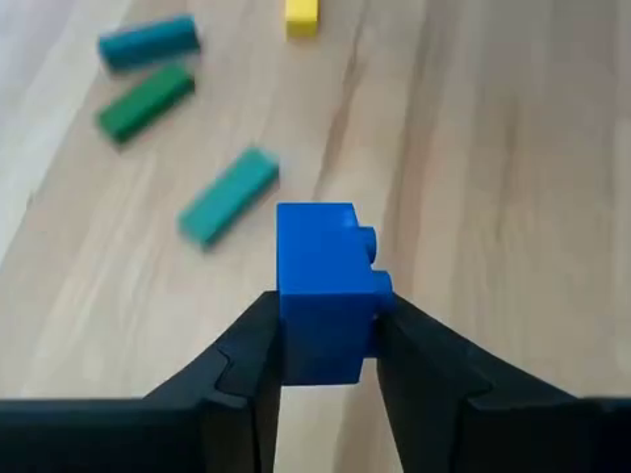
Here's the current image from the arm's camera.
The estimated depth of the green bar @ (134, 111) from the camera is 30 centimetres.
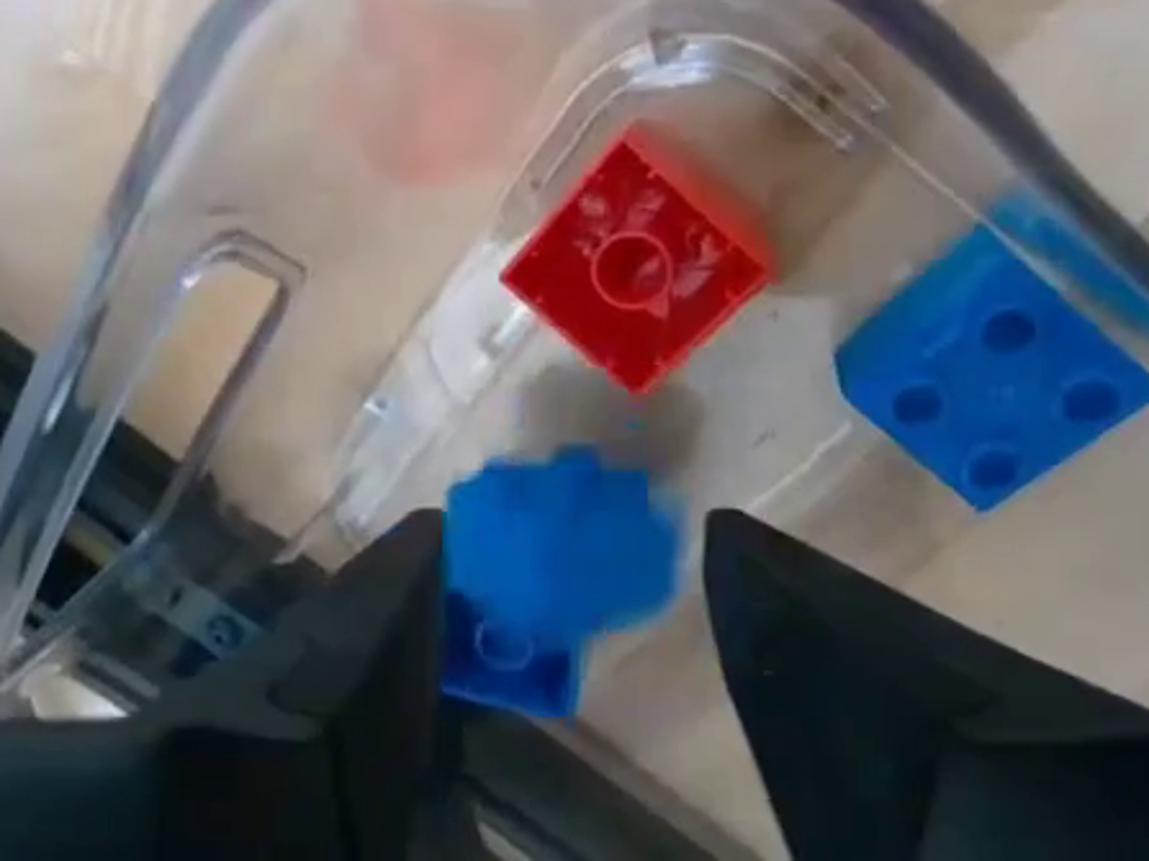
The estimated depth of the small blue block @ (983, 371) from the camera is 12 centimetres.
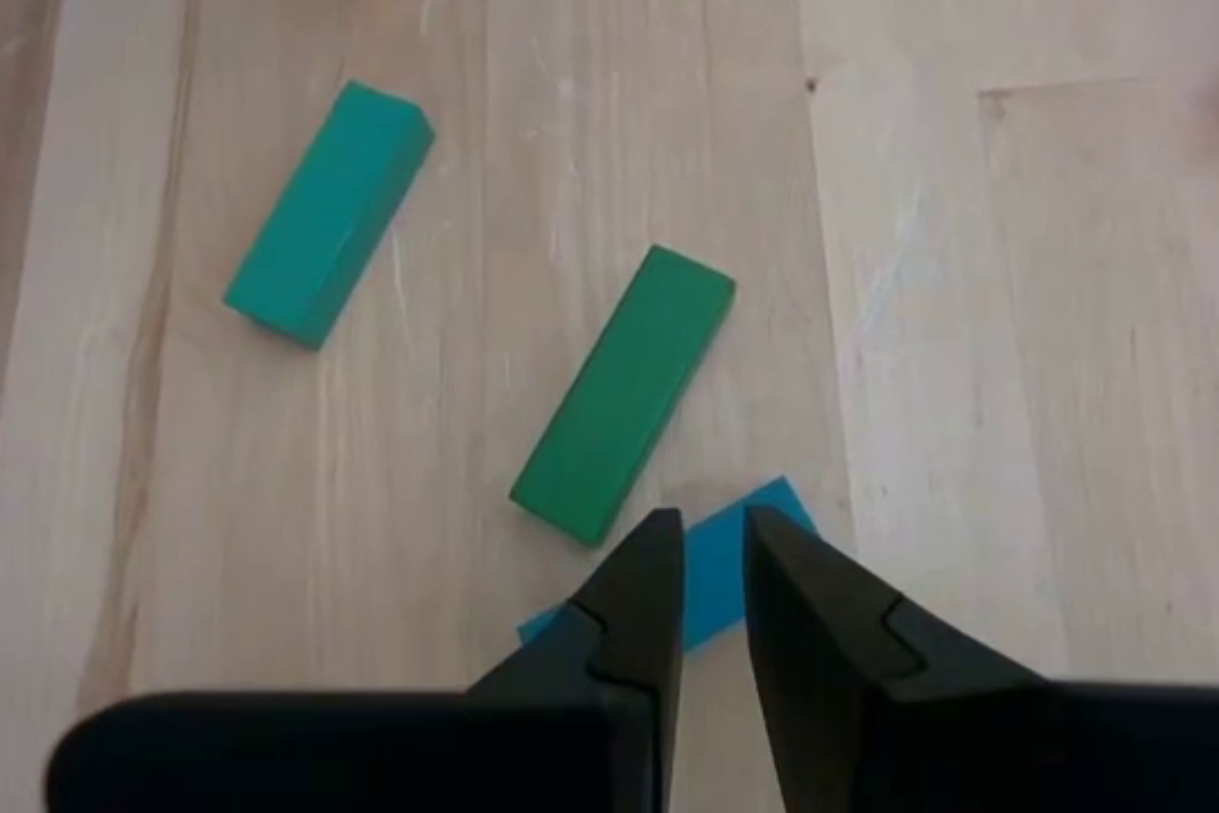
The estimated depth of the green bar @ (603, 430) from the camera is 18 centimetres.
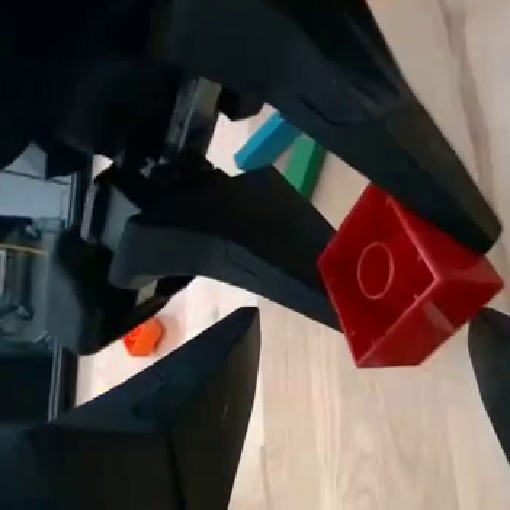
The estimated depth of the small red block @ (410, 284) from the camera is 9 centimetres.
